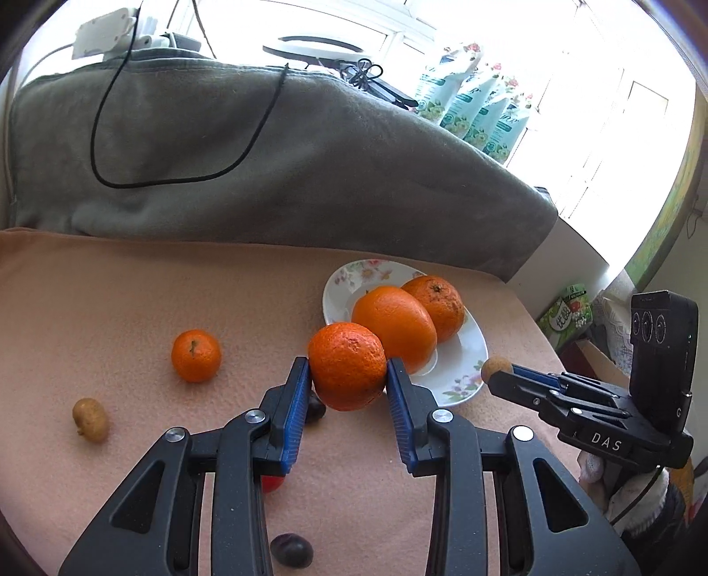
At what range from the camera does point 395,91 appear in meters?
0.258

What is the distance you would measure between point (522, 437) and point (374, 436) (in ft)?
0.471

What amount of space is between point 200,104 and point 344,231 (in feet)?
0.656

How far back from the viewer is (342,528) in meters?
0.124

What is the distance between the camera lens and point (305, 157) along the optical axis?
0.215 meters

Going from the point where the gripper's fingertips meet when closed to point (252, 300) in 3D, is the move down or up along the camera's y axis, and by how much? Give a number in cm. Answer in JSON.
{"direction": "up", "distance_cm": 2.9}

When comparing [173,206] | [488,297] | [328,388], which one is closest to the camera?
[328,388]

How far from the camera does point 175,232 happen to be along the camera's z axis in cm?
22.2

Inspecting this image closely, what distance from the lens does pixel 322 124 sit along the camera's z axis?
8.07 inches

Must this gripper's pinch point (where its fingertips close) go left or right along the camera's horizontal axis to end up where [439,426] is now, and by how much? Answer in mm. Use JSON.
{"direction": "right", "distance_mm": 28}

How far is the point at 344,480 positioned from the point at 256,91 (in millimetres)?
305

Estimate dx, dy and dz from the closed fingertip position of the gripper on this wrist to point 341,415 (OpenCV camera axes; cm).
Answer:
(-0.5, 5.7, 6.0)

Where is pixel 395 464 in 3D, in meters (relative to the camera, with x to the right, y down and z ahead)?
(0.035, 0.126, 0.172)

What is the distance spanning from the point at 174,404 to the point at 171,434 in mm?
111

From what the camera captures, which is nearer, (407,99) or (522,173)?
(407,99)

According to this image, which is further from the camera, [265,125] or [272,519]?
[265,125]

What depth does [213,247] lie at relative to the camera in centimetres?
25.4

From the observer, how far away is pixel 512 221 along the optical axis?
1.186 feet

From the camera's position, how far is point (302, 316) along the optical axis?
0.811ft

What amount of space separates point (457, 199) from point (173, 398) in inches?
14.03

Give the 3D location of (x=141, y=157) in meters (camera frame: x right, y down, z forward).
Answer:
(-0.183, -0.121, 0.166)

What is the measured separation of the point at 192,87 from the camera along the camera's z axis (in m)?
0.142

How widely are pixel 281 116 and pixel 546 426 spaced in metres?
0.432

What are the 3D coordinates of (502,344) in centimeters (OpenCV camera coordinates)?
(21.3, 7.0, 32.9)

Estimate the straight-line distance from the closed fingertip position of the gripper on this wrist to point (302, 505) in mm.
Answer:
101

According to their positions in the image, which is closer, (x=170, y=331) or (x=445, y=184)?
(x=170, y=331)

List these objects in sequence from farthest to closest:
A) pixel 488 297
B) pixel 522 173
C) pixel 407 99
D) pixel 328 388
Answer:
1. pixel 522 173
2. pixel 488 297
3. pixel 407 99
4. pixel 328 388
